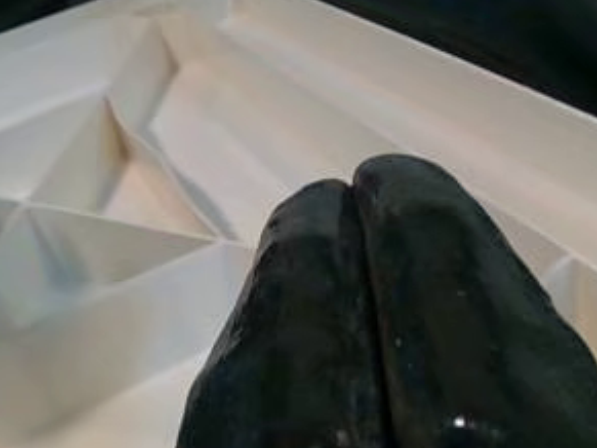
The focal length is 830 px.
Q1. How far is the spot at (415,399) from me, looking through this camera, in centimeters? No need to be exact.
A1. Approx. 6 centimeters

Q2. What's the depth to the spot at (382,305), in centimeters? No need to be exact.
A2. Approx. 7 centimeters

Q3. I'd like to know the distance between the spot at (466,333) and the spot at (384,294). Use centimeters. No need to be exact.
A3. Approx. 1 centimeter

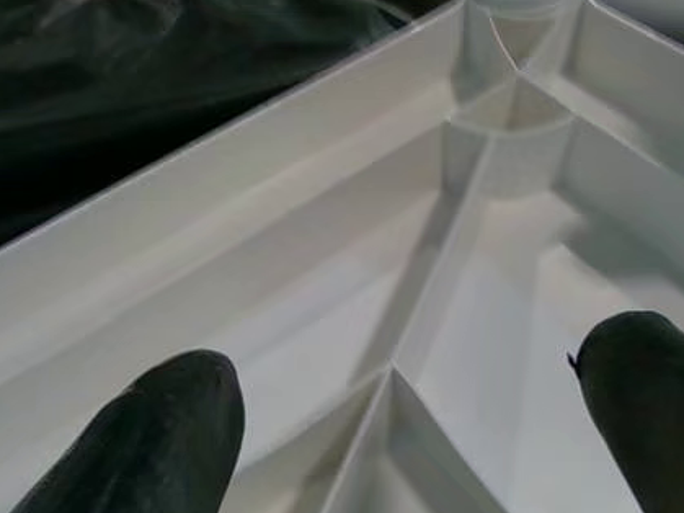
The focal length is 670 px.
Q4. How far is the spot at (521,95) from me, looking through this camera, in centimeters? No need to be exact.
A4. Approx. 24 centimeters

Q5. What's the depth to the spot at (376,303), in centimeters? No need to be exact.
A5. Approx. 22 centimeters

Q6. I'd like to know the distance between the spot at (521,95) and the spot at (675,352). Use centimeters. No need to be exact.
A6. Approx. 17 centimeters

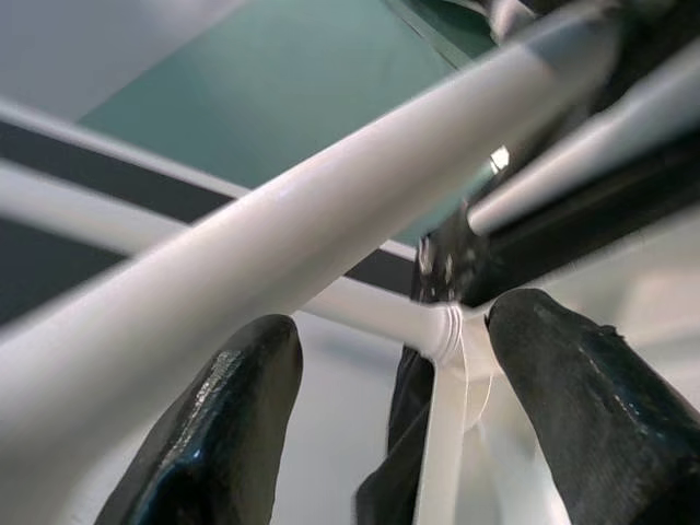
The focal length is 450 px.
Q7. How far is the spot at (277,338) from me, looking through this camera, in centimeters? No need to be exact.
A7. Approx. 9 centimeters

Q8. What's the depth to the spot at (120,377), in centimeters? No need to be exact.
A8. Approx. 10 centimeters

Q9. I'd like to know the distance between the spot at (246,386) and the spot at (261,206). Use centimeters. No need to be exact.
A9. Approx. 5 centimeters

